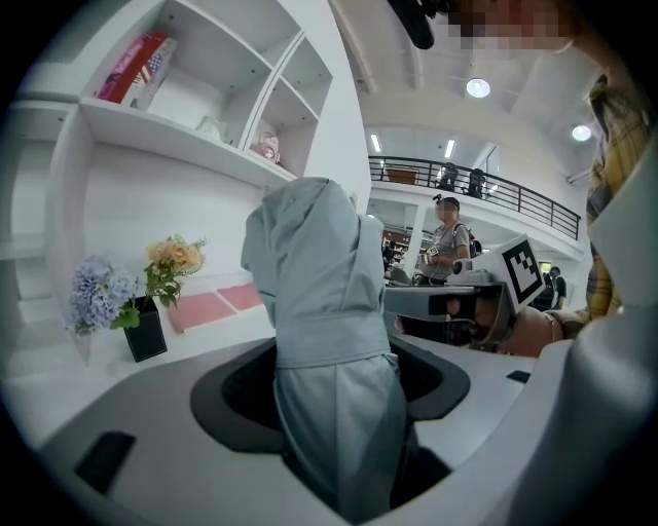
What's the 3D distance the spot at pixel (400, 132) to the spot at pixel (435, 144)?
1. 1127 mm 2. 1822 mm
1. 1127 mm

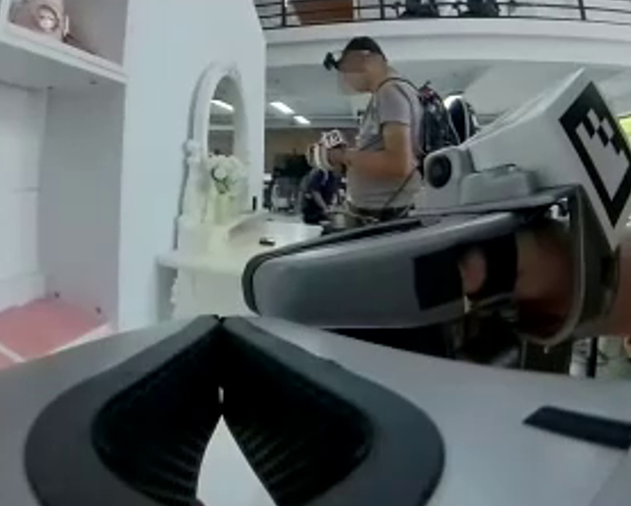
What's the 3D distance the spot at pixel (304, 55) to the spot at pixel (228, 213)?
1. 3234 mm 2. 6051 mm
1. 3234 mm

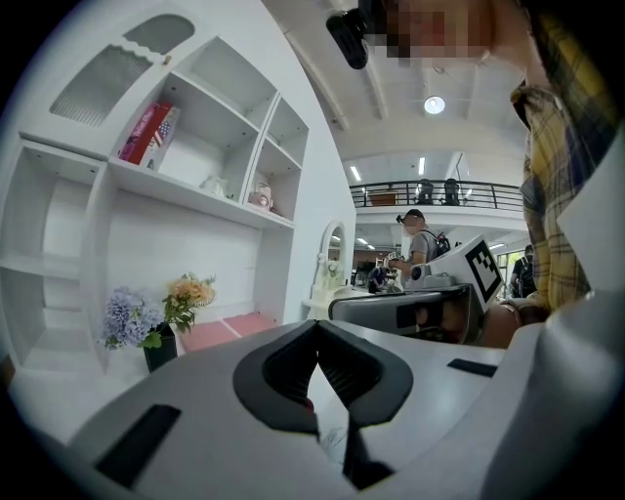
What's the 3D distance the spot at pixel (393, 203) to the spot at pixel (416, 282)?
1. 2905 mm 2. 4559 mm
2. 4559 mm

